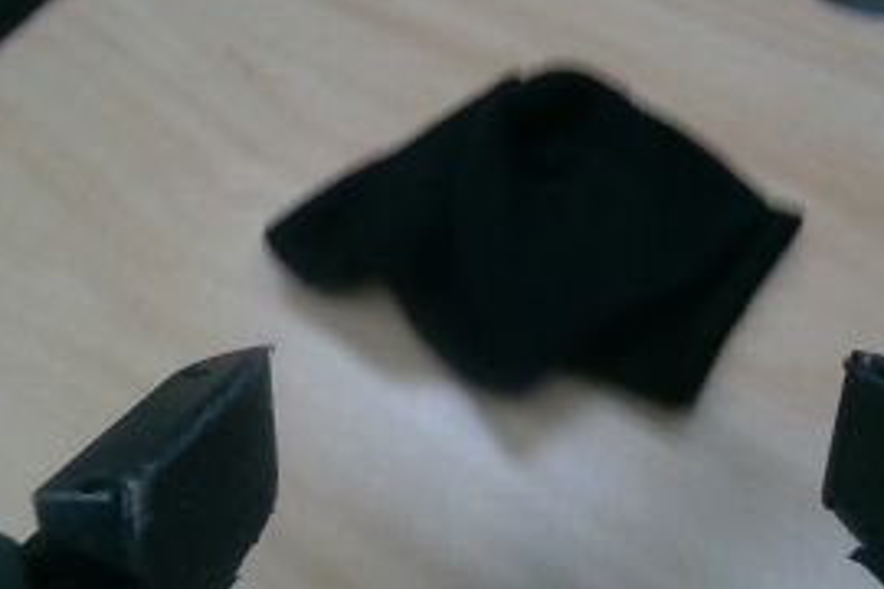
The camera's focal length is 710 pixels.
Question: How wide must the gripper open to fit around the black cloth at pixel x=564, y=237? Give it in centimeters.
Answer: 9.6

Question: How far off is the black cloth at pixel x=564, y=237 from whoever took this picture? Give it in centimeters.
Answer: 17.1

